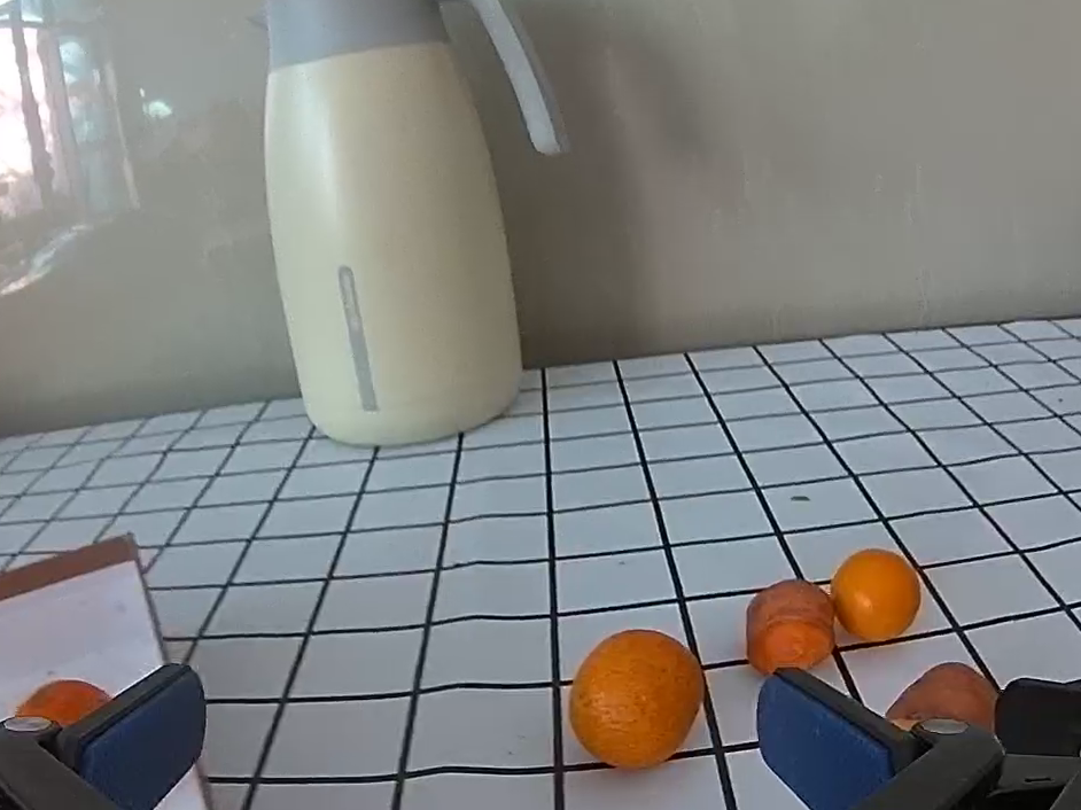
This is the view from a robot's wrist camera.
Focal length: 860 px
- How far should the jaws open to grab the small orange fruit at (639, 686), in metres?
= 0.035
